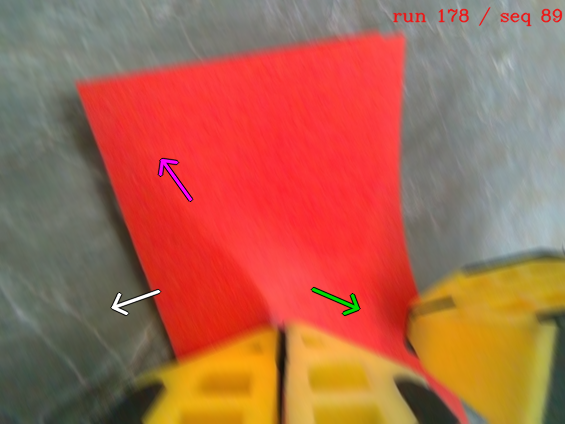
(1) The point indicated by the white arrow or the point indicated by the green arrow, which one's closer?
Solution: The point indicated by the white arrow
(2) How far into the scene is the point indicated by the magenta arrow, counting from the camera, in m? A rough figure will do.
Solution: 0.07 metres
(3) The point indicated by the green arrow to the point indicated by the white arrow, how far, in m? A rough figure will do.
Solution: 0.08 metres
